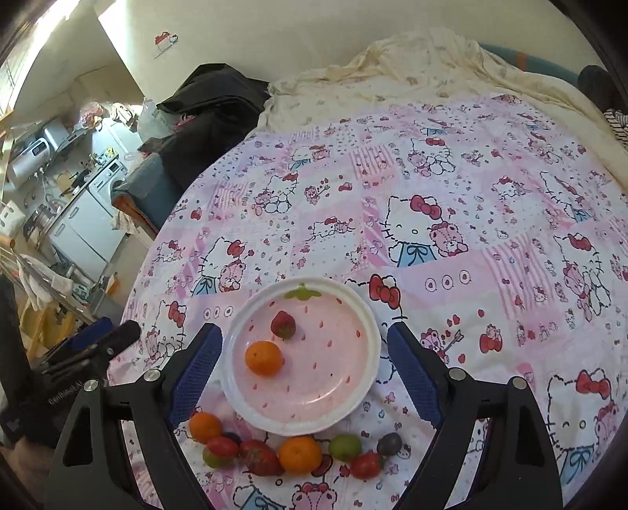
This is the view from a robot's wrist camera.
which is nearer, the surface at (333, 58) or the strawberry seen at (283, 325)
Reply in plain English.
Of the surface at (333, 58) and the strawberry seen at (283, 325), the camera is closer to the strawberry seen at (283, 325).
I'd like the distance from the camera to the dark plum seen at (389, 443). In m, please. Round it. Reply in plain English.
The range from the camera to the dark plum seen at (389, 443) is 0.17 metres.
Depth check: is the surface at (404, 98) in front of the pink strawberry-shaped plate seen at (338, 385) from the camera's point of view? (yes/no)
no
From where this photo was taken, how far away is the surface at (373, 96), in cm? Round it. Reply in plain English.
In camera coordinates, the surface at (373, 96) has a depth of 73 centimetres.
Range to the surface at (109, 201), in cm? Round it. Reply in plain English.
The range from the camera to the surface at (109, 201) is 195 centimetres.
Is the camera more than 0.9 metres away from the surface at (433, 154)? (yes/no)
no
